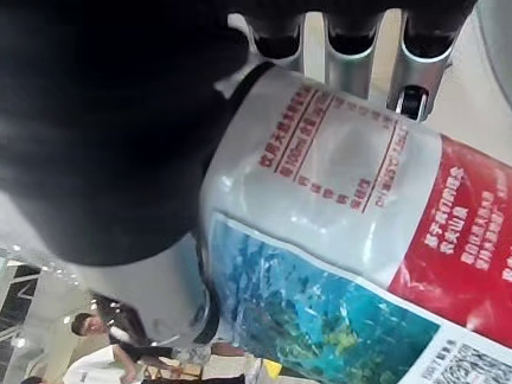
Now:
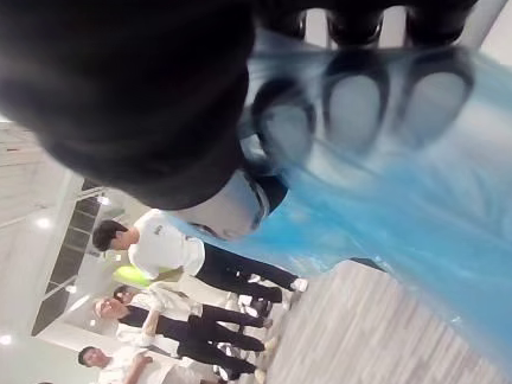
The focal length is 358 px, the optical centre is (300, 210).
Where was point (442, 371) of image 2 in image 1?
out of view
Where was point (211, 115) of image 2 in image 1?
on the gripper
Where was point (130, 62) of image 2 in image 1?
on the gripper
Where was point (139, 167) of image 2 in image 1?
on the gripper
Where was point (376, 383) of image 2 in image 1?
out of view
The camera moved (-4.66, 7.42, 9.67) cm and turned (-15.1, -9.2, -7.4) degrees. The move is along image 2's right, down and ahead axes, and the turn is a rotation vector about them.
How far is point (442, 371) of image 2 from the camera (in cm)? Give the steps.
In image 1: out of view, so can't triangulate
Depth by eye ≈ 113.0 cm
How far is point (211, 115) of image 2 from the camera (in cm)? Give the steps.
In image 1: it moves with the camera, so can't triangulate
Depth by eye ≈ 6.2 cm
